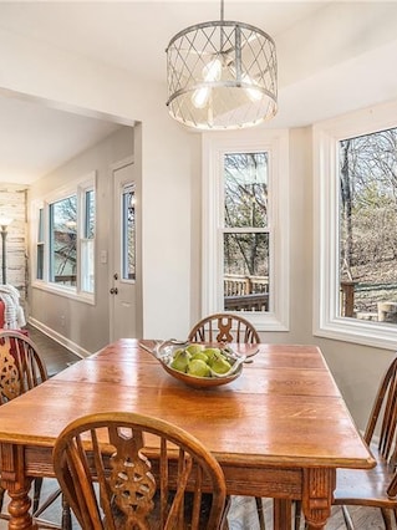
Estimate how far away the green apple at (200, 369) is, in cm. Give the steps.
Edges: (186, 370), (210, 370)
Physical size ~ 8.8 cm
Size in pixels = 210 - 186 = 24 px
Focal length ~ 380 px
Depth = focal length * physical size / size in pixels = 380 * 8.8 / 24 = 139.3 cm
